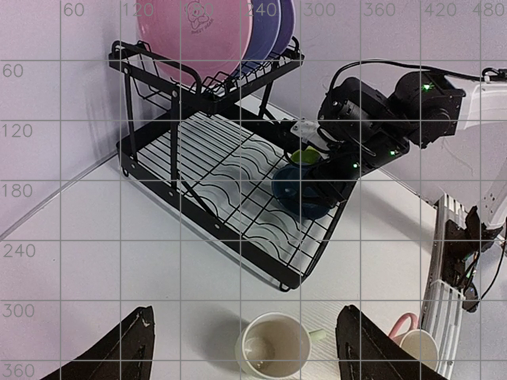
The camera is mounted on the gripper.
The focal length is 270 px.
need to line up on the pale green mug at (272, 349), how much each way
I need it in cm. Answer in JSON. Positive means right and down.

{"right_cm": 3.8, "down_cm": 27.2}

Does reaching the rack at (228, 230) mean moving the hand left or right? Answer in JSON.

{"value": "left"}

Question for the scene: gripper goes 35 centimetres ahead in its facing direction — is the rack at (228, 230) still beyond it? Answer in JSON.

{"value": false}

